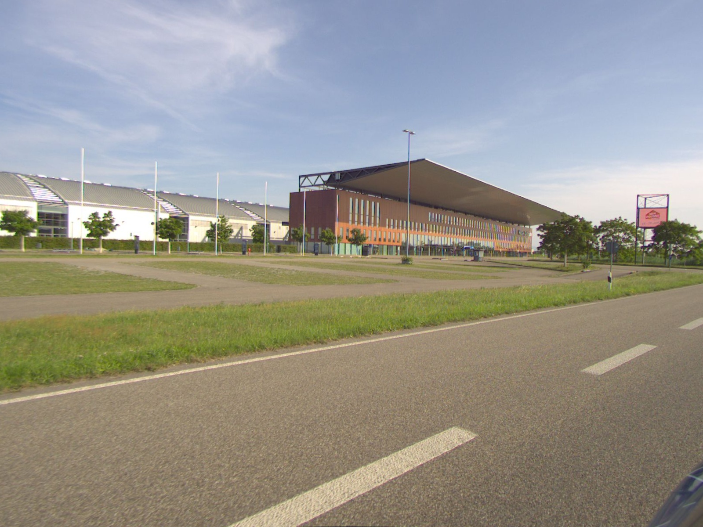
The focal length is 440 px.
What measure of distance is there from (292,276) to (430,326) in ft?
78.4

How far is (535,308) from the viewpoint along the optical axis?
13.3 metres

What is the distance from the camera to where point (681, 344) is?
7.76 metres

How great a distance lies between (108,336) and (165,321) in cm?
212

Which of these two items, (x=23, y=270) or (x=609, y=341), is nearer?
(x=609, y=341)

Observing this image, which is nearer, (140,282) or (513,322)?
(513,322)

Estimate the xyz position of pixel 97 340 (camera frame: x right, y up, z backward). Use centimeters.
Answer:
(-430, -126, -738)

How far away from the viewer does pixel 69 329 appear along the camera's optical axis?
8.33m

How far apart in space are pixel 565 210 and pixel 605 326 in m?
72.3

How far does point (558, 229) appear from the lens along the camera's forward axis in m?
71.8

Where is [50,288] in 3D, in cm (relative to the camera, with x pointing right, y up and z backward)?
(-1396, -112, -2023)

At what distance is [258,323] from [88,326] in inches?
133

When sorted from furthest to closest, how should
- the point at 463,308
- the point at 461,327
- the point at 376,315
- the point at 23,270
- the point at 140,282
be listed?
the point at 23,270
the point at 140,282
the point at 463,308
the point at 376,315
the point at 461,327

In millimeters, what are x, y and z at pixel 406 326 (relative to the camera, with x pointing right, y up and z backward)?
(1197, -1311, -9487)

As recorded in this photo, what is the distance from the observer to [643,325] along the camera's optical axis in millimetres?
9978

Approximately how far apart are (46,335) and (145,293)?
12877mm

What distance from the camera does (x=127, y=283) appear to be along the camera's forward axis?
2338 centimetres

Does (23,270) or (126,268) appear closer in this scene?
(23,270)

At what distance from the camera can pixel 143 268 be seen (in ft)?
113

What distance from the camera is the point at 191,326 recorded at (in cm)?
917

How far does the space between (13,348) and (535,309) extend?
12.4 metres

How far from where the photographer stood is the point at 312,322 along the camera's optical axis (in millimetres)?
9605

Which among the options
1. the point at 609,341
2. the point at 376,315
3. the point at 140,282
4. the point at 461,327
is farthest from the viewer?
the point at 140,282
